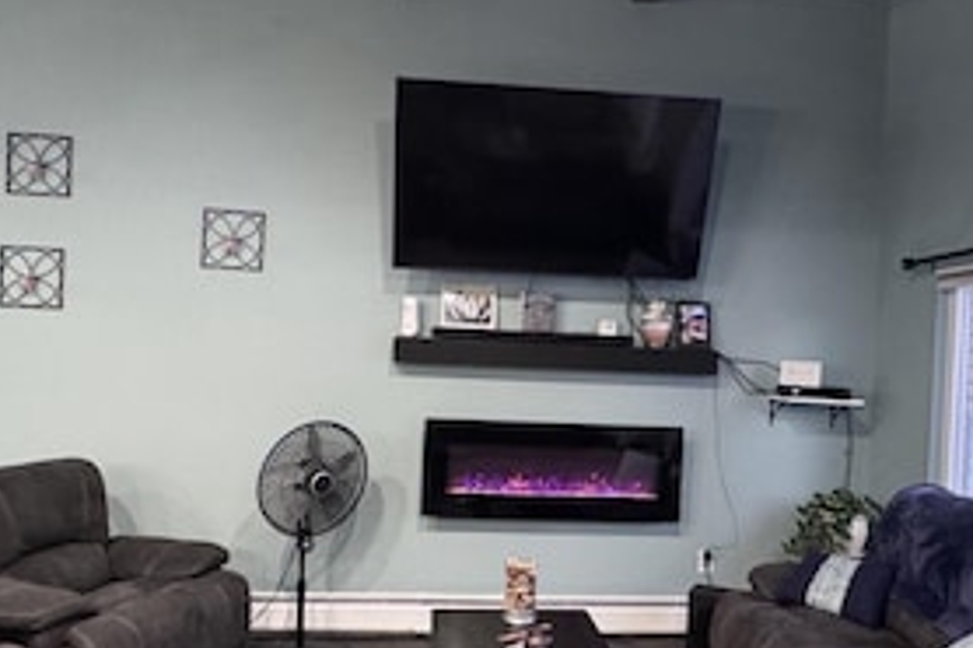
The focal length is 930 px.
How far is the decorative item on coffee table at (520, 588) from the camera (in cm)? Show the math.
Edges: (521, 559), (519, 626)
Real span ≈ 23.0 cm
Span in the image = √((521 − 519)² + (626 − 559)²) = 67 px
Distance from the camera = focal length × real span ÷ span in the image = 930 × 23.0 ÷ 67 = 319.3 cm
